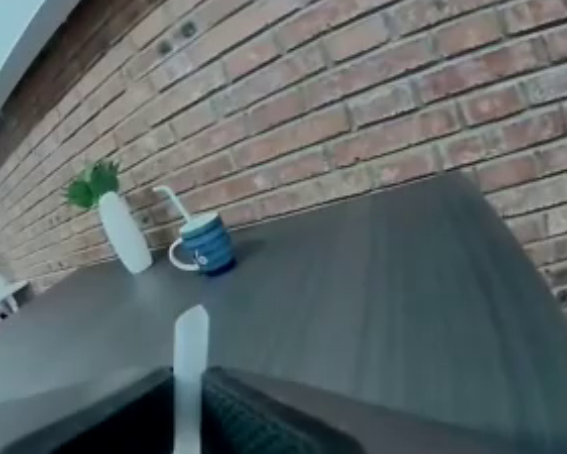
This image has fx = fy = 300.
For this image, determine the depth of the white straw at (186,400). Measure in millimeters. Just the number.
=> 99
Please compare pixel (277,111) and the cup at (204,247) and say which is nearer to the camera.
=> cup at (204,247)
Pick the farther one: pixel (23,55) or pixel (289,291).
=> pixel (23,55)
camera to pixel (43,192) distance pls
Measure in millimeters. Just the number.
=> 891
How much distance separates the camera from pixel (251,172) in millimeters? Just the number.
=> 655
Depth to pixel (142,53), please. Measure in millimeters. Just the number.
=> 591
Could you estimate how far pixel (267,57) is from the camera in millimeters? Just the number.
=> 546
Based on this photo, what's the distance between the cup at (204,247) and the white straw at (186,400) in millimeters? Just the number.
=> 393
